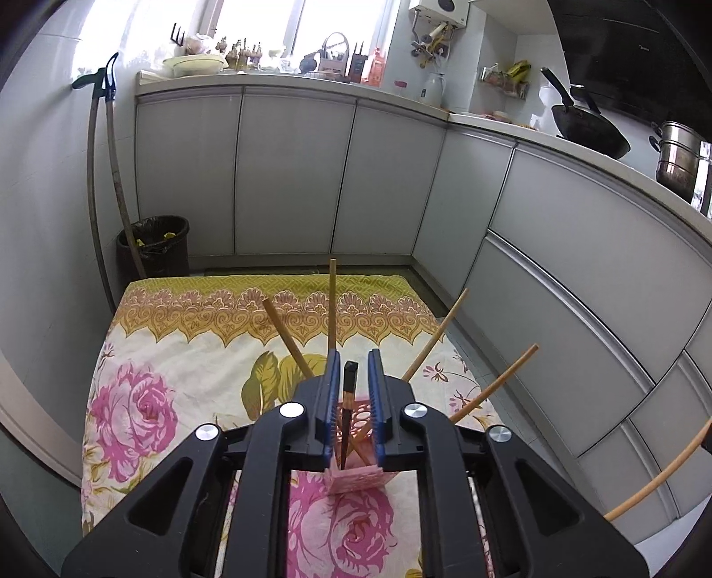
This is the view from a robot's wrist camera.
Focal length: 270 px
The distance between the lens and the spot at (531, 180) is 64.4cm.
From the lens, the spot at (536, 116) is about 99.9cm away.
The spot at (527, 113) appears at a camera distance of 104.1cm.
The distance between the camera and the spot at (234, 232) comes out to 96.6cm.
